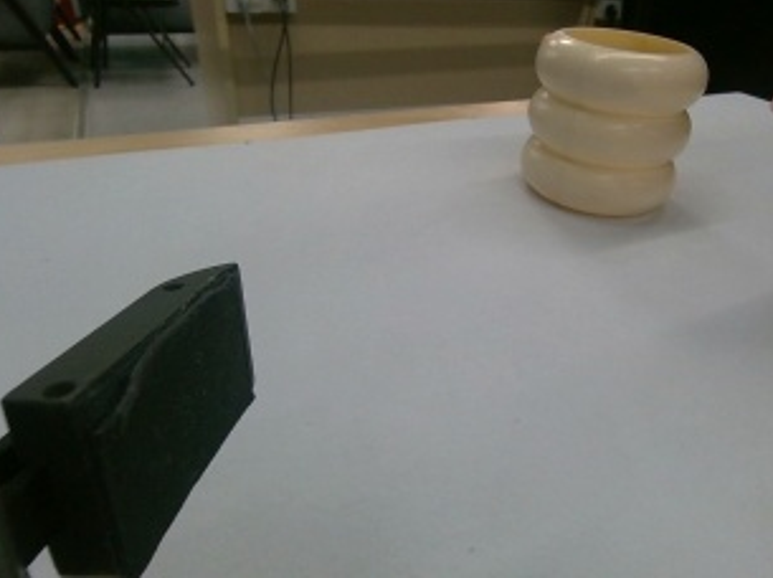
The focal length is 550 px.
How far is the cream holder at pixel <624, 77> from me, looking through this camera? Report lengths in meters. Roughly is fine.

The cream holder at pixel <624, 77> sits about 0.30 meters away.

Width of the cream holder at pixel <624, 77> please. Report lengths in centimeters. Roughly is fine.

I'd estimate 10 centimeters.

